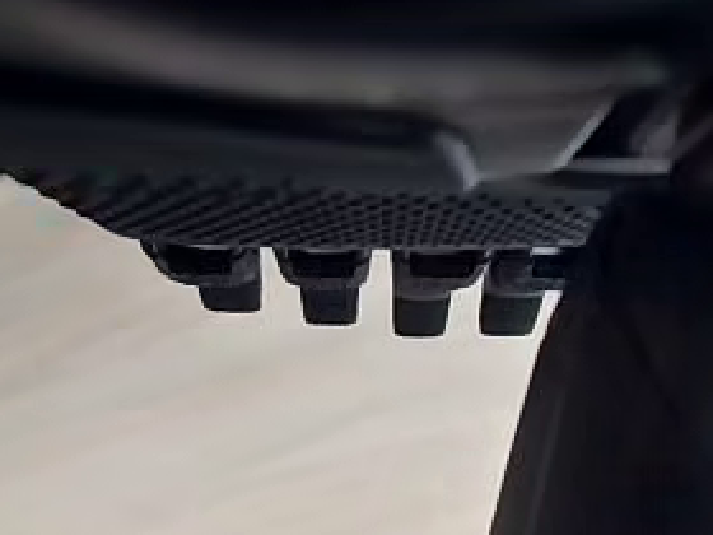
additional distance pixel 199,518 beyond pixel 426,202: 19.7 inches
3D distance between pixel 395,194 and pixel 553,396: 0.9 inches
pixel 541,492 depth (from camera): 2.4 inches
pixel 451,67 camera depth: 2.0 inches
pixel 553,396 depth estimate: 2.4 inches
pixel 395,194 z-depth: 2.7 inches
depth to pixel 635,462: 2.0 inches
